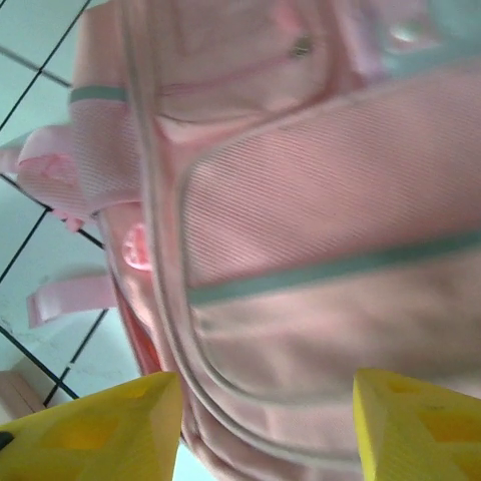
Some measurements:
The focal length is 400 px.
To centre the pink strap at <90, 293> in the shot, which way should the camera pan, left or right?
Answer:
Left
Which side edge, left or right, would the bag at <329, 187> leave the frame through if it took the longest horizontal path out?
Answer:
Left
